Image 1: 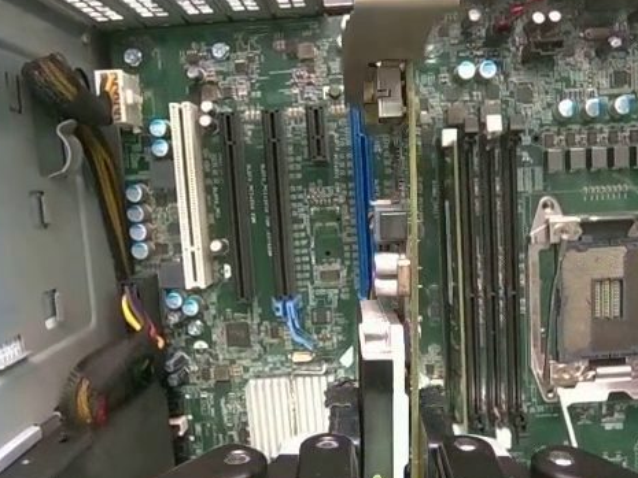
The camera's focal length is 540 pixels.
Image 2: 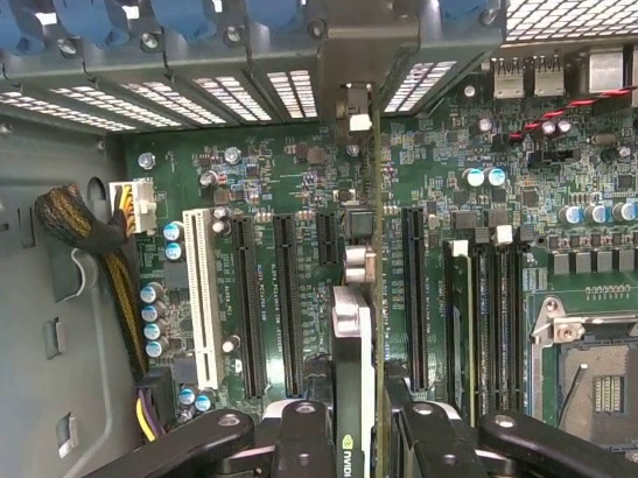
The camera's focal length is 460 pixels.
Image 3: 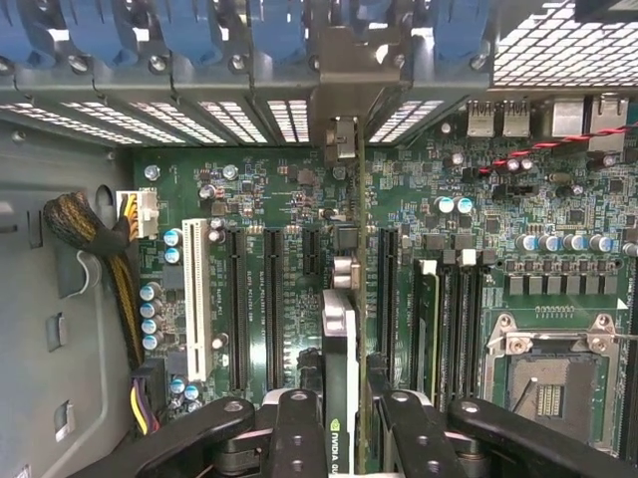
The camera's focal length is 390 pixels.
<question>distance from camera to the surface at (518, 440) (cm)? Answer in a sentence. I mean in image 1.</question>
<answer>It's 25.8 cm away.</answer>
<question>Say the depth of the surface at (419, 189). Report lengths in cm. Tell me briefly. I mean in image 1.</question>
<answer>Looks like 25.4 cm.</answer>
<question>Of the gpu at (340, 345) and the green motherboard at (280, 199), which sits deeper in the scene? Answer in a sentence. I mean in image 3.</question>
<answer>The green motherboard is further.</answer>
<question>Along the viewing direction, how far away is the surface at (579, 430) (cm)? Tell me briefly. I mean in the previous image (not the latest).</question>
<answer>22.8 cm, roughly.</answer>
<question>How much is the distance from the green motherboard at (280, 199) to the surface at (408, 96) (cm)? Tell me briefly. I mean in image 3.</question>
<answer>11.3 cm</answer>
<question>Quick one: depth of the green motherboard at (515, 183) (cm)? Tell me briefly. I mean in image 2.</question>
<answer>Looks like 21.8 cm.</answer>
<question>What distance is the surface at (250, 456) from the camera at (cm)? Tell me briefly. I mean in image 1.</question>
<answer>Around 10.2 cm.</answer>
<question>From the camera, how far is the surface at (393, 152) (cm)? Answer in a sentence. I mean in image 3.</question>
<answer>Its depth is about 20.9 cm.</answer>
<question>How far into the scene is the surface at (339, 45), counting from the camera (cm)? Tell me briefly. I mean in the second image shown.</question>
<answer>Estimated at 10.8 cm.</answer>
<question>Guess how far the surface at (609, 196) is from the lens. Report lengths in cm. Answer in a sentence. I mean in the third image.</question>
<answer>That's 21.2 cm.</answer>
